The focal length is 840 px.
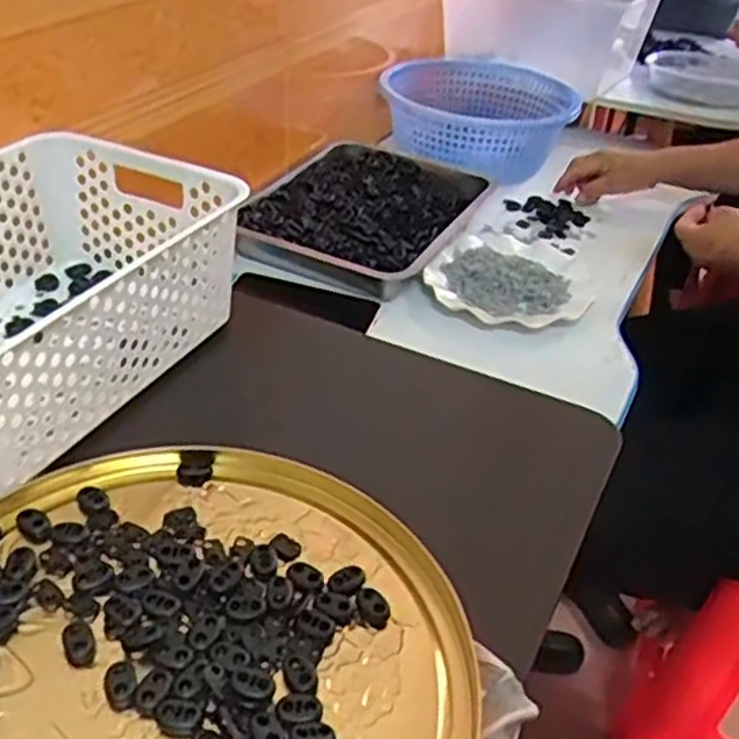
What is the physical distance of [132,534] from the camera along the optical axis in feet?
1.548

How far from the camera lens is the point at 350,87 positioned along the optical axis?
117.9 cm

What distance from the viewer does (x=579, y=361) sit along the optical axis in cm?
86.0

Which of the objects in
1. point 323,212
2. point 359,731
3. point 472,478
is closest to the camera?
point 359,731

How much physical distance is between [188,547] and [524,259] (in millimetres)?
624

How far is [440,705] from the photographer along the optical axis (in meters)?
0.405

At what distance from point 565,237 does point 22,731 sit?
0.856 meters

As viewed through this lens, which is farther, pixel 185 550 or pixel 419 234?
pixel 419 234

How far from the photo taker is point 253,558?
459 mm

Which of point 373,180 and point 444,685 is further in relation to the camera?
point 373,180

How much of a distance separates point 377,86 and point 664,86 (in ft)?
1.696

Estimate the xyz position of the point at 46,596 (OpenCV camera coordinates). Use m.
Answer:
(-0.169, 0.119, 0.436)

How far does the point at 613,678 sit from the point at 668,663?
0.178 m

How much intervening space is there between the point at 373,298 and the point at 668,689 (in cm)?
67.3

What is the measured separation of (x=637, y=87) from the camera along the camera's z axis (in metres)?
1.391

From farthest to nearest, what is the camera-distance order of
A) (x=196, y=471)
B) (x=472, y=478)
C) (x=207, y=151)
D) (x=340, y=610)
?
(x=207, y=151) → (x=472, y=478) → (x=196, y=471) → (x=340, y=610)

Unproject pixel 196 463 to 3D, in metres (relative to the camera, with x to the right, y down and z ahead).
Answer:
(-0.107, 0.058, 0.517)

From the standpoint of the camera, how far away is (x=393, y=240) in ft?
3.233

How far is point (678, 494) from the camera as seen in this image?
2.856 feet

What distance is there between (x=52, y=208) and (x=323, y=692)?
1.616ft

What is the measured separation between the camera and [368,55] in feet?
4.910

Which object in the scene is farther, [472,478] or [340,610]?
[472,478]

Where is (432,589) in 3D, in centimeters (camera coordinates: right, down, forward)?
(3.4, 11.9, 45.3)
